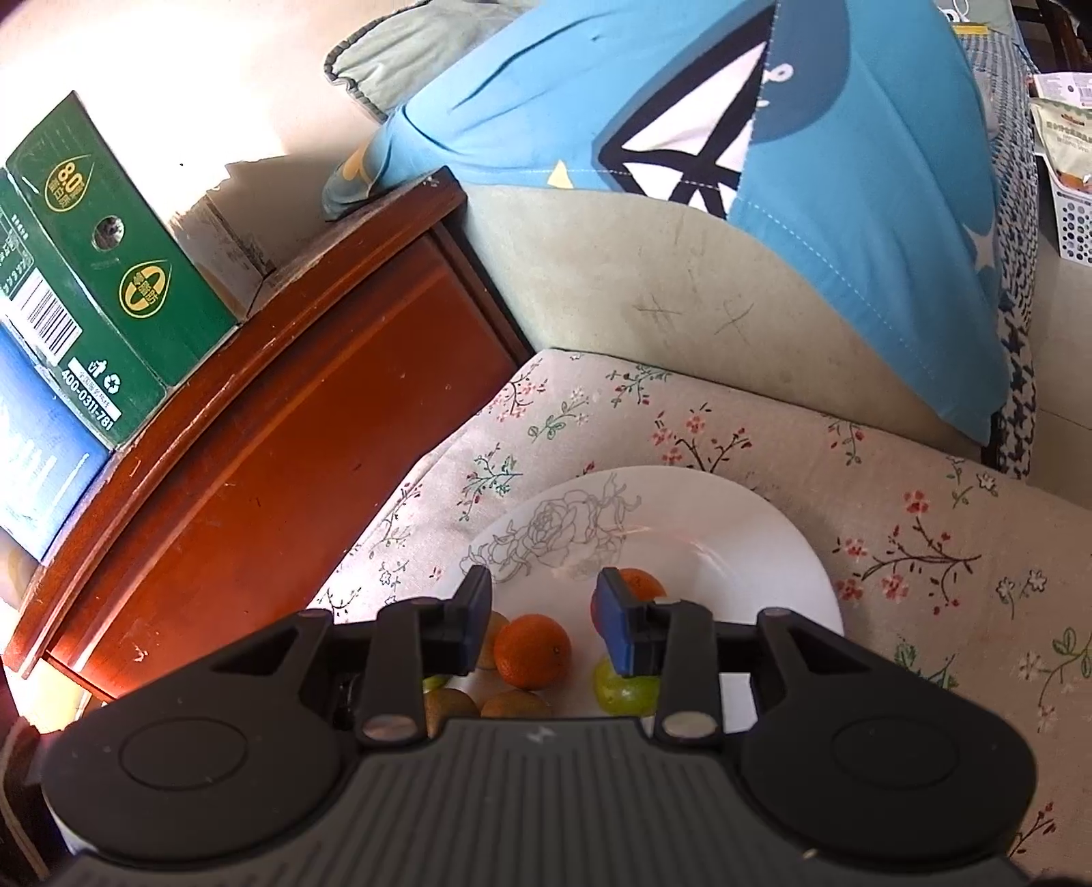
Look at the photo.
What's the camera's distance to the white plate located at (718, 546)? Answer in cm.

19.8 centimetres

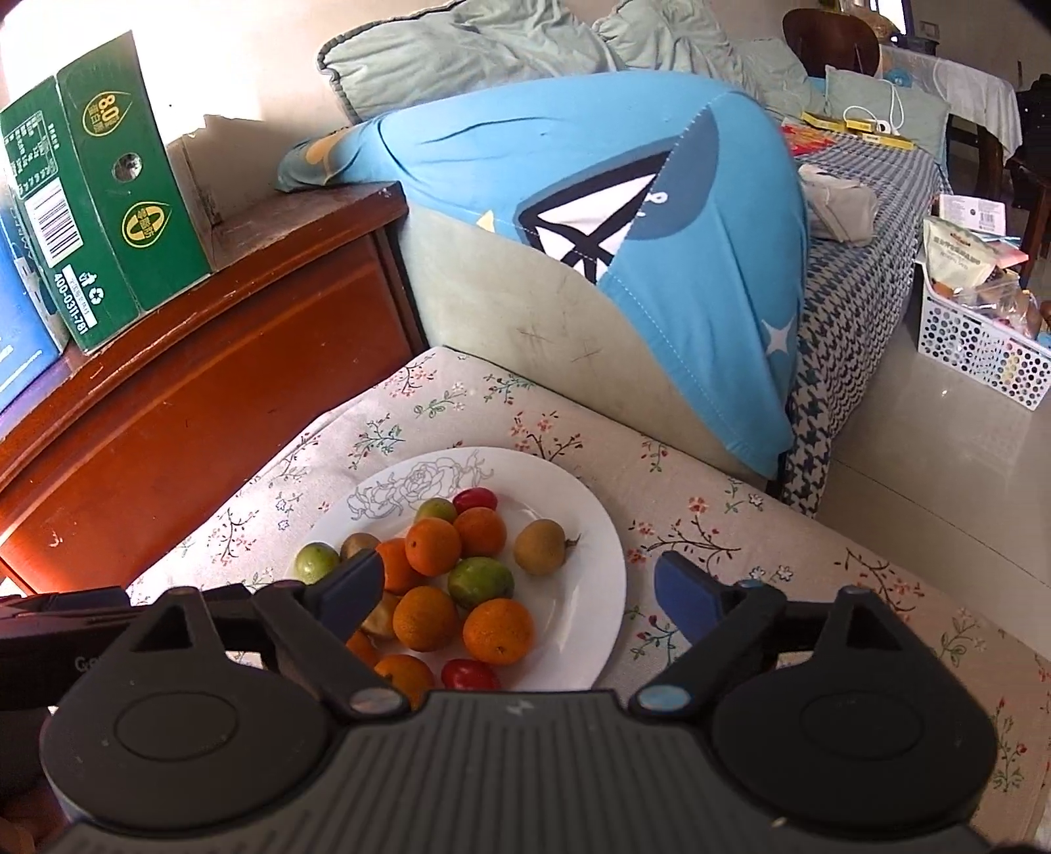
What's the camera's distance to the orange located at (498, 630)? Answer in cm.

20.5 centimetres

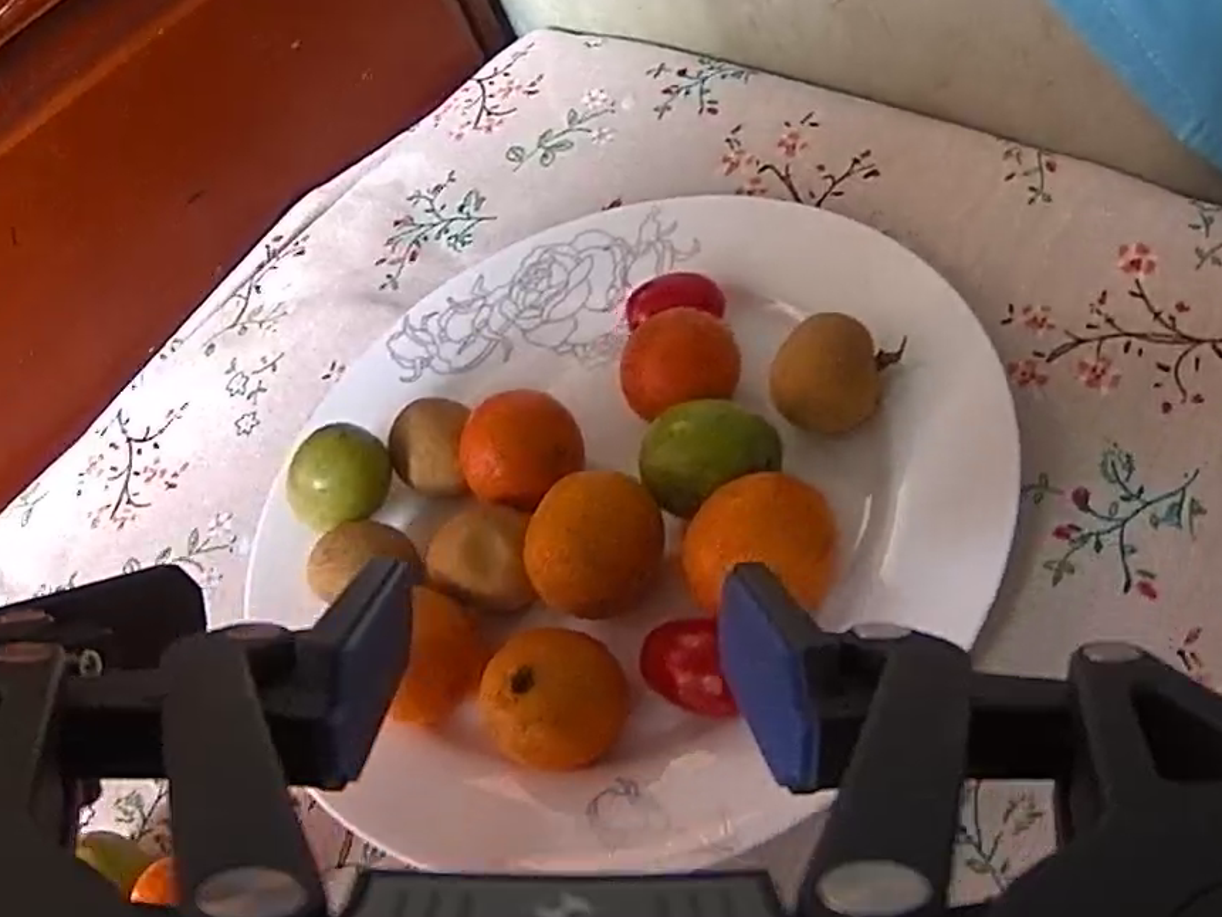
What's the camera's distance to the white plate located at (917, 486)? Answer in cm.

22.8 centimetres

